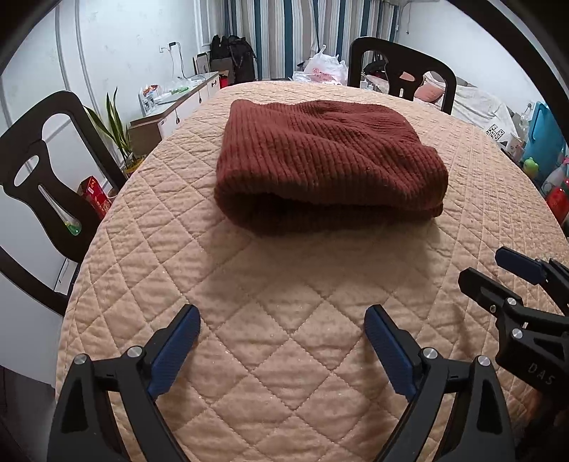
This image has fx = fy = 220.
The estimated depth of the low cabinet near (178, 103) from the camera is 52.0 inches.
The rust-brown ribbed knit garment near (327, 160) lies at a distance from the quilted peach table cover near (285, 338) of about 3.7 inches.
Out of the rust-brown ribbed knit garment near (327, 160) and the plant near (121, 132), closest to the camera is the rust-brown ribbed knit garment.
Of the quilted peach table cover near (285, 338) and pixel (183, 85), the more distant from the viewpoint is pixel (183, 85).
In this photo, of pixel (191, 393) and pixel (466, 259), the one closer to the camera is pixel (191, 393).
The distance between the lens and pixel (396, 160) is 4.8 inches.
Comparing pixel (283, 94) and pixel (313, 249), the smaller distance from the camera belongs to pixel (313, 249).
